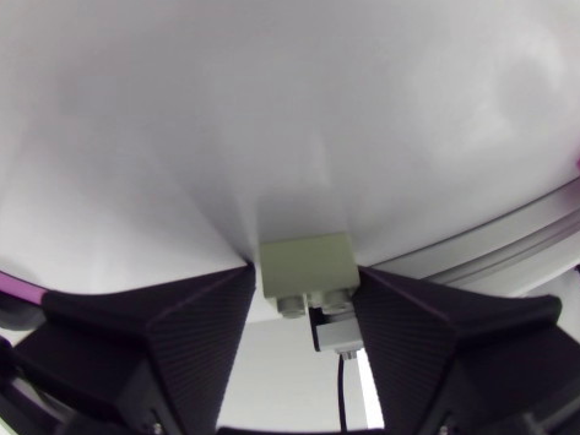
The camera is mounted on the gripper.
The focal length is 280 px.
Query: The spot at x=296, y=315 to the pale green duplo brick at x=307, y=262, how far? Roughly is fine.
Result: 2 centimetres.
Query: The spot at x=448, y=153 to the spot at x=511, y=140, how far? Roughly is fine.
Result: 2 centimetres.
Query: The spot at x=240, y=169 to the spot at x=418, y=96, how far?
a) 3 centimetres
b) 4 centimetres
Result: b
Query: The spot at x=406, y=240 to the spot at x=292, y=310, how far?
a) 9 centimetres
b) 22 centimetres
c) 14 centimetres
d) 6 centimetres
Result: d
